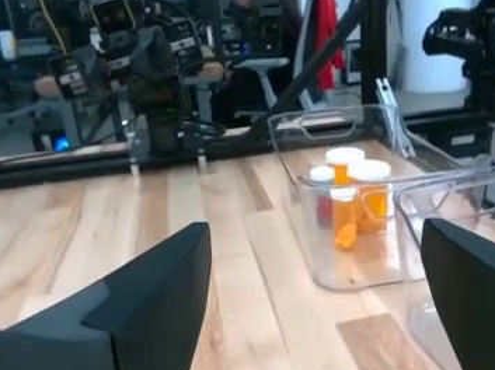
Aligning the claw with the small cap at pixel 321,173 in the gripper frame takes 4.3 cm right and 12.8 cm down.
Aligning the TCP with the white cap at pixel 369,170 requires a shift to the right.
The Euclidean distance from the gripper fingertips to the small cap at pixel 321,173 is 39.6 cm.
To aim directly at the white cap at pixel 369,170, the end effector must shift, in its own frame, down.
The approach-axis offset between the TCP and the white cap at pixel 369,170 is 35.1 cm.
